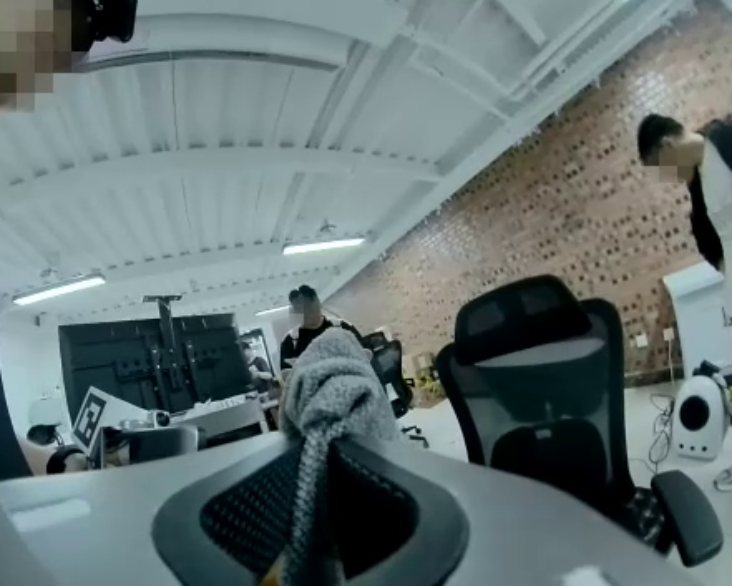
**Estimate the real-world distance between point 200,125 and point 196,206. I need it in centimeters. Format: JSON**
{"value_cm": 96.8}

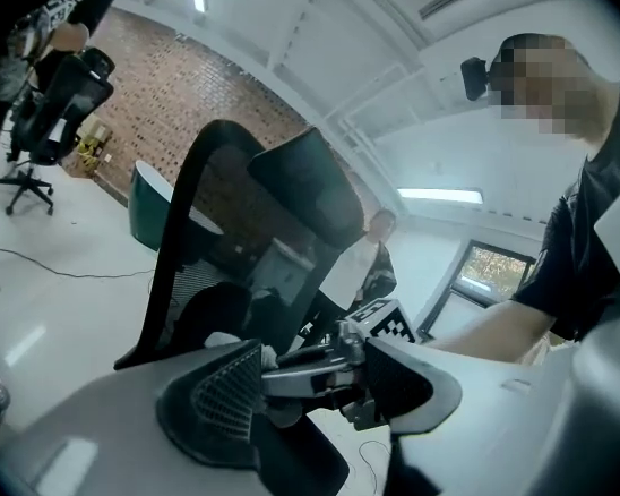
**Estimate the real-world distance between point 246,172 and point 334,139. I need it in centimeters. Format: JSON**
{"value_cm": 261.3}

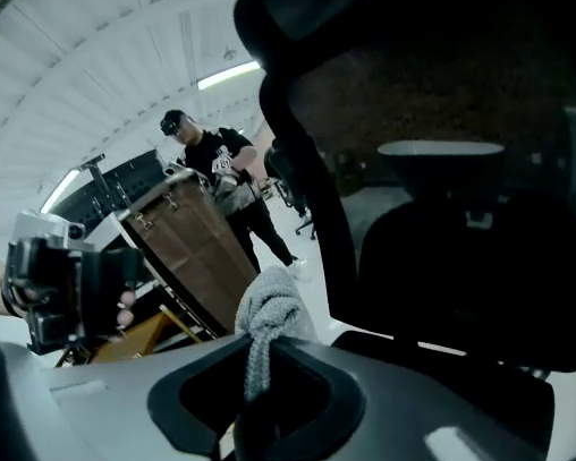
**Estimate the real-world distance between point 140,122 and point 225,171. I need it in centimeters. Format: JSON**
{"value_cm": 268.7}

